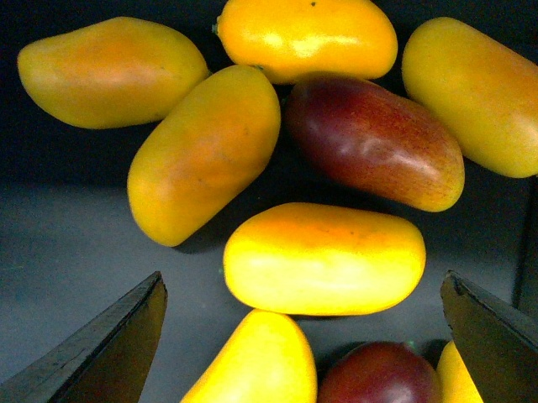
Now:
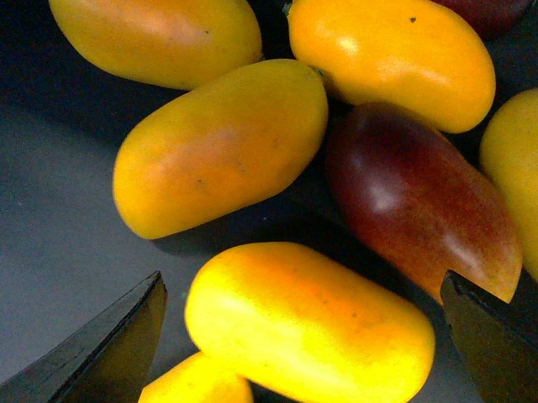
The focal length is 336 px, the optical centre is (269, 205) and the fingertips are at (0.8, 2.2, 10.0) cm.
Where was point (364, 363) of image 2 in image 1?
[372, 263]
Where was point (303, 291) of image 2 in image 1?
[307, 229]
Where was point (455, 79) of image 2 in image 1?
[361, 36]
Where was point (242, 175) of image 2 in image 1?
[230, 164]
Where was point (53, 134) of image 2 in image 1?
[57, 197]
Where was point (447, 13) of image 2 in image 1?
out of view
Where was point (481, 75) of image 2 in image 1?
[380, 27]
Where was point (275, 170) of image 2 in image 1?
[254, 152]
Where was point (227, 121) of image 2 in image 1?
[204, 127]
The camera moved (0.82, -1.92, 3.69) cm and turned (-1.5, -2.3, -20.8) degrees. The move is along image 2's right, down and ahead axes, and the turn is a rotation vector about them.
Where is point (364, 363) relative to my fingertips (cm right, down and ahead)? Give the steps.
Match in image 1: (372, 263)
Lens distortion: small
With the camera's turn undone = (372, 263) rotated by (1.5, 2.3, 20.8) degrees = (360, 290)
Shift in y = 290 - 363 = -73 px
Pixels from centre = 290 - 205 = 85 px
Depth = (focal length × move down - pixels from centre × move ahead) / shift = (336 × (-1.92) - 85 × 3.69) / (-73) = (-645.12 - 313.65) / (-73) = -958.77 / (-73) = 13.1 cm
Right of the camera = (x - centre x) × depth / focal length = (364 - 269) × 13.1 / 336 = 3.7 cm
Down from the camera = (y - centre y) × depth / focal length = (363 - 205) × 13.1 / 336 = 6.2 cm
Offset = (right, down, depth) - fingertips = (3.7, 6.2, 13.1) - (0.8, 2.2, 10.0) = (2.9, 4.0, 3.1) cm
Between the fingers? no
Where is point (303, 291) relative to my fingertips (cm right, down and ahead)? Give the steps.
Match in image 1: (307, 229)
Lens distortion: small
With the camera's turn undone = (307, 229) rotated by (1.5, 2.3, 20.8) degrees = (311, 235)
Shift in y = 235 - 291 = -56 px
Pixels from centre = 235 - 205 = 30 px
Depth = (focal length × move down - pixels from centre × move ahead) / shift = (336 × (-1.92) - 30 × 3.69) / (-56) = (-645.12 - 110.7) / (-56) = -755.82 / (-56) = 13.5 cm
Right of the camera = (x - centre x) × depth / focal length = (303 - 269) × 13.5 / 336 = 1.4 cm
Down from the camera = (y - centre y) × depth / focal length = (291 - 205) × 13.5 / 336 = 3.5 cm
Offset = (right, down, depth) - fingertips = (1.4, 3.5, 13.5) - (0.8, 2.2, 10.0) = (0.6, 1.3, 3.5) cm
Between the fingers? no
